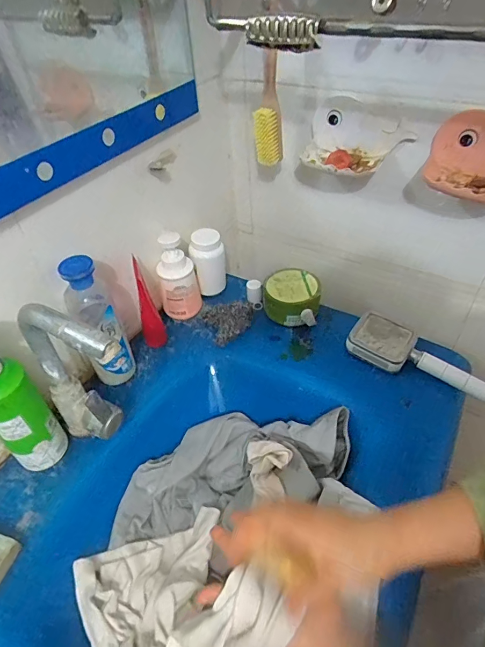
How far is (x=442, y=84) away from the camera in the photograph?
0.526 metres

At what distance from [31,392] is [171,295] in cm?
27.9

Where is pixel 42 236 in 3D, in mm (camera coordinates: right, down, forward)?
(-244, -107, 497)

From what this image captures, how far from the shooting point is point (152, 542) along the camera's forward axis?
1.823 feet

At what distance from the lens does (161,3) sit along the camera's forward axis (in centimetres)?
64.9

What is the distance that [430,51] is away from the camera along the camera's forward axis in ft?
1.621

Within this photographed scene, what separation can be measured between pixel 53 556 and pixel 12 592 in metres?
0.053

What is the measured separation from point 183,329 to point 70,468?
0.916ft

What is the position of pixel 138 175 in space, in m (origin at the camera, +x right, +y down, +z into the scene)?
(-0.153, -0.219, 0.596)

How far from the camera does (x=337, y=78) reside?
601 mm

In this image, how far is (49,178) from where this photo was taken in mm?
468

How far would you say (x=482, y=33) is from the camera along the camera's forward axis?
0.371m

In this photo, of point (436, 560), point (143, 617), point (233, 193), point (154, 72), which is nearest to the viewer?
point (436, 560)

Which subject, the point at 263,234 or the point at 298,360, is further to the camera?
the point at 263,234

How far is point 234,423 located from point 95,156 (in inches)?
16.88

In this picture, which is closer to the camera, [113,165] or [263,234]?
[113,165]

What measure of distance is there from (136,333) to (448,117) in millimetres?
564

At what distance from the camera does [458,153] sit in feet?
1.826

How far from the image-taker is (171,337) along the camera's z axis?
0.716 meters

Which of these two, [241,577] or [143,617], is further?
[143,617]

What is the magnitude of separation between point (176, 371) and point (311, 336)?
0.769ft

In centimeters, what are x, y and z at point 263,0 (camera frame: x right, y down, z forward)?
(2.7, -41.4, 51.3)

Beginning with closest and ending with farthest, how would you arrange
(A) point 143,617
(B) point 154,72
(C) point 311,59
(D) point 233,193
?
(A) point 143,617 → (C) point 311,59 → (B) point 154,72 → (D) point 233,193
